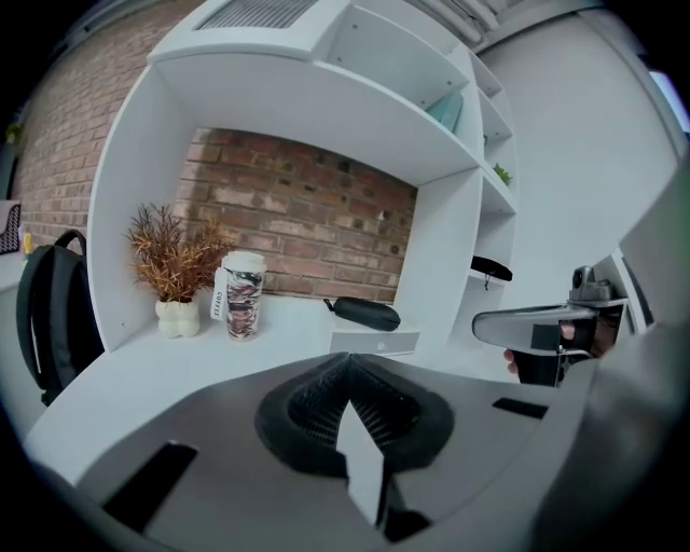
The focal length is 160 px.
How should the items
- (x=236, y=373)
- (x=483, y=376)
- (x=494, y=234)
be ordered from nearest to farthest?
(x=236, y=373) < (x=483, y=376) < (x=494, y=234)

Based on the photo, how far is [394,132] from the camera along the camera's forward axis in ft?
0.88

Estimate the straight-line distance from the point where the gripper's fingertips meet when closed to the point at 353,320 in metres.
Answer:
0.27

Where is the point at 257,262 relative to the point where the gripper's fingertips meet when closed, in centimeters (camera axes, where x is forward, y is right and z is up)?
(19.1, -18.6, 7.7)

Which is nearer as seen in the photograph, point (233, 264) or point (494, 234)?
point (233, 264)

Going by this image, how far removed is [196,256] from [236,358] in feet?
0.68

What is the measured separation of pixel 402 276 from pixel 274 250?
1.351 feet

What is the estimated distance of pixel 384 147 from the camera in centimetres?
33.1

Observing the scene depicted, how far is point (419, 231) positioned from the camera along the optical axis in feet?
1.53

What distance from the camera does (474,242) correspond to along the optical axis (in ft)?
1.00

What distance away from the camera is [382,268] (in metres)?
0.61

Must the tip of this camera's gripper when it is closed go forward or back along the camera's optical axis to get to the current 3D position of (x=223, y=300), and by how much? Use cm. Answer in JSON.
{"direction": "forward", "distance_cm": 16.1}

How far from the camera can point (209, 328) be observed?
1.016ft

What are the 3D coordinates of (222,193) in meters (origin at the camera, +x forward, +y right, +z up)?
(0.372, -0.354, 0.232)

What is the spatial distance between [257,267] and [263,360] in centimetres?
18.4

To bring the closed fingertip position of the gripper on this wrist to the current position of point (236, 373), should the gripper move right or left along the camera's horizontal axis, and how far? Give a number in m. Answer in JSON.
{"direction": "left", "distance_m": 0.197}

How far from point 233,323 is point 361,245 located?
44.2cm

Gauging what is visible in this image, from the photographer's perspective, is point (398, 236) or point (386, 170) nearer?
point (386, 170)

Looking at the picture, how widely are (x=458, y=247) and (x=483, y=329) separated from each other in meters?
0.30

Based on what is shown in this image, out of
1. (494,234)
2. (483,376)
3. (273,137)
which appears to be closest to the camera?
(483,376)

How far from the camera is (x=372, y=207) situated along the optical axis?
21.29 inches

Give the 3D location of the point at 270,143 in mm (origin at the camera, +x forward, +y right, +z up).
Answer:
(383, -228, 390)

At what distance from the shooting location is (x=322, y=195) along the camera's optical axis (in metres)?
0.47

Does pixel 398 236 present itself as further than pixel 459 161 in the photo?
Yes

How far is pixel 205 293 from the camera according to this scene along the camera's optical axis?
13.62 inches

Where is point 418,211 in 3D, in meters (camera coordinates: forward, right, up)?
(0.479, 0.232, 0.201)

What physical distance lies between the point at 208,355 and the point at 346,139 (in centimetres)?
55.8
